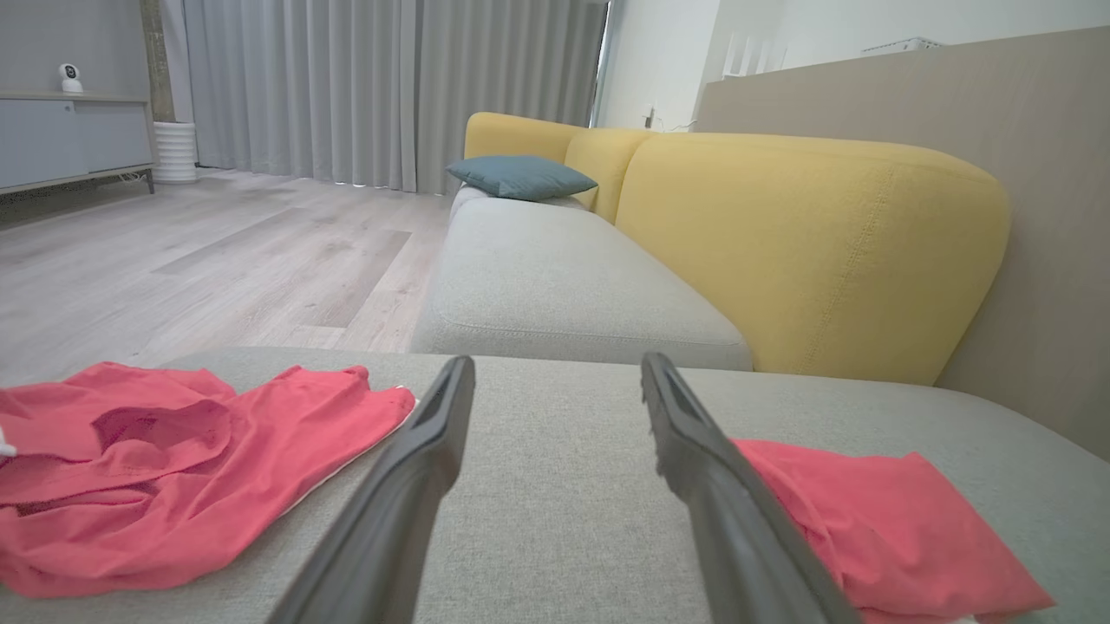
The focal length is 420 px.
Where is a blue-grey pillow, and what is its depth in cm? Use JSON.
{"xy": [530, 178], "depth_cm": 165.3}
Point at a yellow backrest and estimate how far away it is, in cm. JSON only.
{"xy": [834, 237], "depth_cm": 63.0}
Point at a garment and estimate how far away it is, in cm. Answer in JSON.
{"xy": [163, 462], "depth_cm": 24.4}
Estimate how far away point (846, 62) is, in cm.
100.7
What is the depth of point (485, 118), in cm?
270.2
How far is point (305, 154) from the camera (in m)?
3.290
